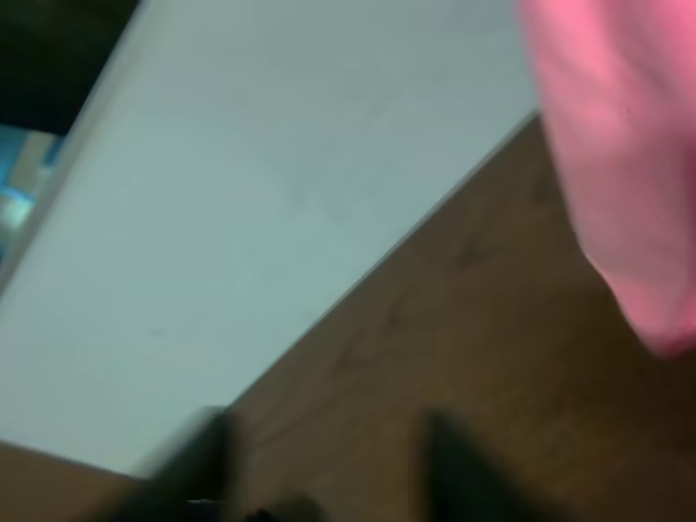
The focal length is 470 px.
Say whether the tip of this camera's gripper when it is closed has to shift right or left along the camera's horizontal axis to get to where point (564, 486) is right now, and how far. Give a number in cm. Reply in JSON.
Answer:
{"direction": "right", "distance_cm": 15.0}

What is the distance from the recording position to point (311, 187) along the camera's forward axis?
0.542 m

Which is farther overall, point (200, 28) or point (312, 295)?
point (312, 295)

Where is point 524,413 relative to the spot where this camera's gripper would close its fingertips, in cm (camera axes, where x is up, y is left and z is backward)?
(-8.3, -14.0, -27.0)

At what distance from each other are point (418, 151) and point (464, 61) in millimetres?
102

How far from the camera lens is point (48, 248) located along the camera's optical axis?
0.538 metres

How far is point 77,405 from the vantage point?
697 mm

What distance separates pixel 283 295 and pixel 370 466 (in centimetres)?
25.4

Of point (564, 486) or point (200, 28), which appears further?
point (200, 28)

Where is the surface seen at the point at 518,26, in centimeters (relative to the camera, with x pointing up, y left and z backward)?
(23.1, -16.7, -47.2)

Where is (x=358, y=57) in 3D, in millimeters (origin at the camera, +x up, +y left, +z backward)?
(201, -10, -466)

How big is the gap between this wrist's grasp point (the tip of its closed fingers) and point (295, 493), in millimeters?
481

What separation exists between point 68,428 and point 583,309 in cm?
76.0

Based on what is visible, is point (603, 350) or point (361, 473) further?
point (361, 473)

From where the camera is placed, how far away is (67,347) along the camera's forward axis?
629 millimetres

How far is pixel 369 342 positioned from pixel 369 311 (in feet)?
0.148

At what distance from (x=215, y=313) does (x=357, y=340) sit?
0.202 m

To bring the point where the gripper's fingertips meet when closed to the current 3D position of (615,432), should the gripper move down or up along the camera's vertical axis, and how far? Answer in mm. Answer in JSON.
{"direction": "down", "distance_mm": 77}

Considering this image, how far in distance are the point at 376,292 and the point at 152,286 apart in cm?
28.5

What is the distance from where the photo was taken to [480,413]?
39.4 centimetres

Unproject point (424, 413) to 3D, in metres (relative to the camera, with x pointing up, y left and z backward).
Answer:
(-0.141, -0.069, -0.438)

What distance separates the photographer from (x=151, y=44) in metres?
0.431

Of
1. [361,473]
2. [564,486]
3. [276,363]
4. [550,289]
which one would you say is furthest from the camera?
[276,363]

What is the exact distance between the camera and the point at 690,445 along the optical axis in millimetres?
281

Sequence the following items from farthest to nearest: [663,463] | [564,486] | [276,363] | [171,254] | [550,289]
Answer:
[276,363] → [171,254] → [550,289] → [564,486] → [663,463]

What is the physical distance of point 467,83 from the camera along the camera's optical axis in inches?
19.63

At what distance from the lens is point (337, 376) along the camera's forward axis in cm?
56.5
